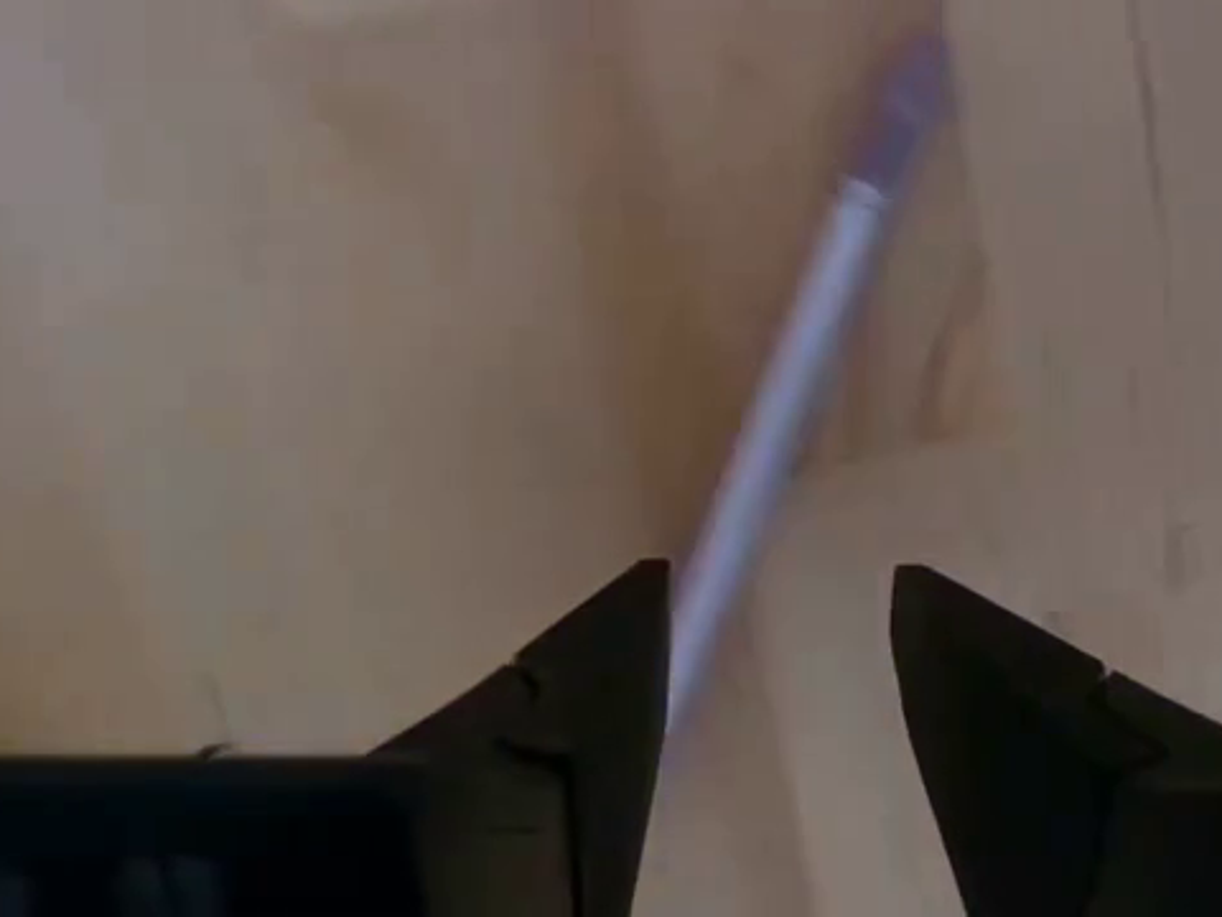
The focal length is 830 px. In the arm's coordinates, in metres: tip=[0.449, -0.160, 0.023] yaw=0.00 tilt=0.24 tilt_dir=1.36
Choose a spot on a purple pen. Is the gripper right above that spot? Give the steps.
Purple pen: pixel (711, 576)
Spot straight below the gripper: (775, 566)
Error right in the image ~ -0.010 m
Error up in the image ~ -0.002 m
Image right, in the arm's axes = (cos(yaw), sin(yaw)) = (cos(0.00), sin(0.00)) = (1.000, 0.000)
Image up, in the arm's axes = (-sin(yaw), cos(yaw)) = (0.000, 1.000)
Move = error right * image right + error up * image up = -0.010 * (1.000, 0.000) + (-0.002) * (0.000, 1.000) = (-0.010, -0.002) m
New position = tip + move = (0.449, -0.160) + (-0.010, -0.002) = (0.439, -0.162) m
Length of the move = sqrt((-0.010)**2 + (-0.002)**2) = 0.010 m
Lined up (within 0.02 m)? 0.010 < 0.02, so yes
